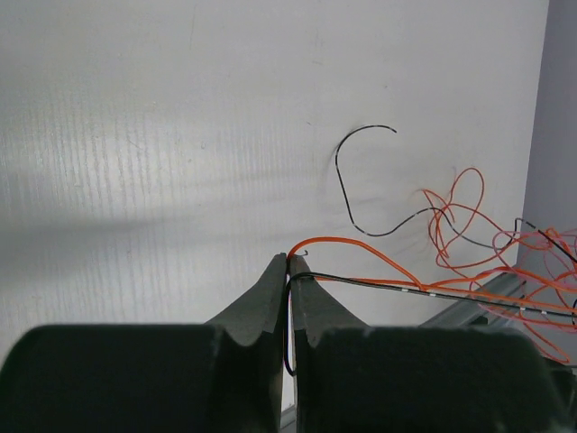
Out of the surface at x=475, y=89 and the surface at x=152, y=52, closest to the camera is the surface at x=152, y=52.
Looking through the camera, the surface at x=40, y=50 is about 0.147 metres away.
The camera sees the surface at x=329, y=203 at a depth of 0.273 metres.
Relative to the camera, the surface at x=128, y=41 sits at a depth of 0.168 metres.
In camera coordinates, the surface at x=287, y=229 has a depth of 0.250 metres.
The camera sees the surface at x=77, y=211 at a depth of 0.165 metres.
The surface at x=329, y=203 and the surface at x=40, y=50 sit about 0.193 metres from each other.
